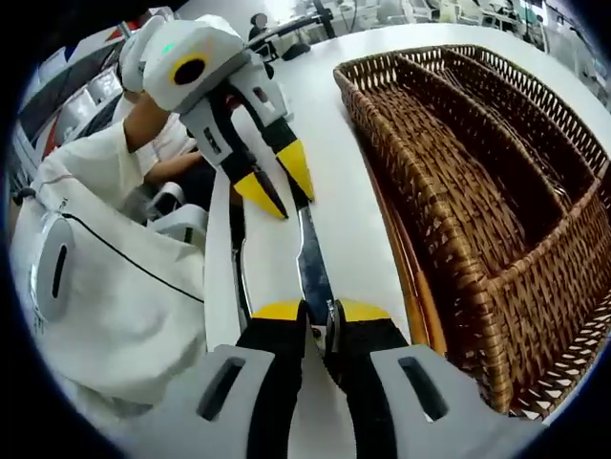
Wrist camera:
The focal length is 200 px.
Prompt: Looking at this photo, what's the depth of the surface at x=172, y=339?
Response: 0.240 m.

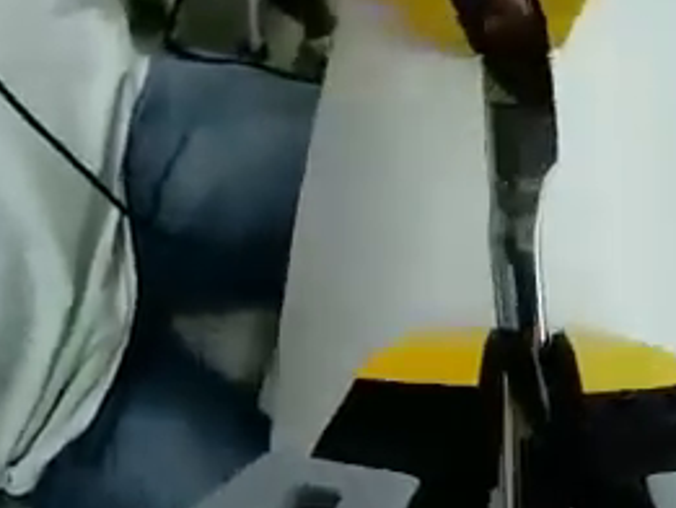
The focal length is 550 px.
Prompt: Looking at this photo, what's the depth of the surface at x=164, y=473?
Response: 0.353 m.

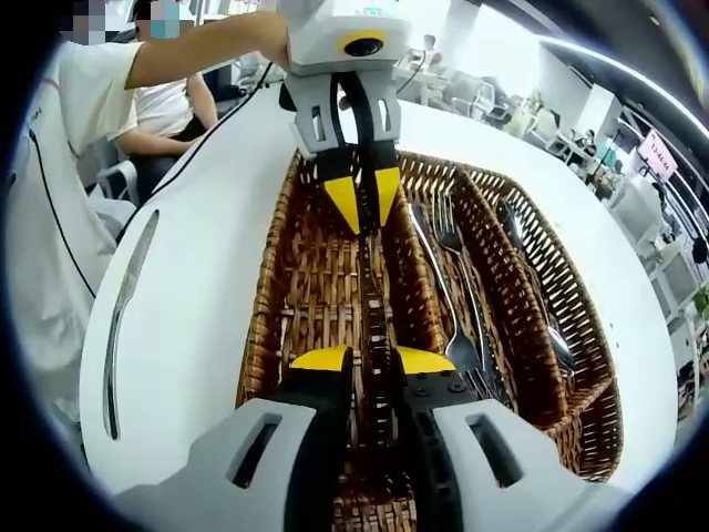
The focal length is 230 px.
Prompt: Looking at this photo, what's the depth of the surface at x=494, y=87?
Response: 2.544 m.

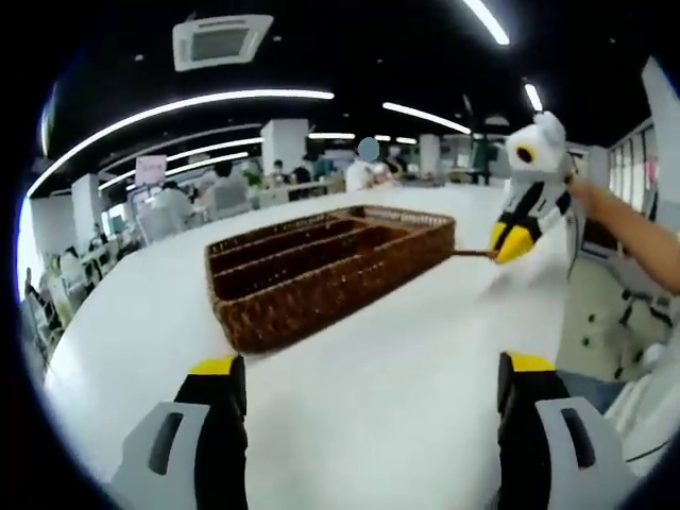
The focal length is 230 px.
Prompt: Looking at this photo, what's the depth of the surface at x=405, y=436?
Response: 0.099 m.

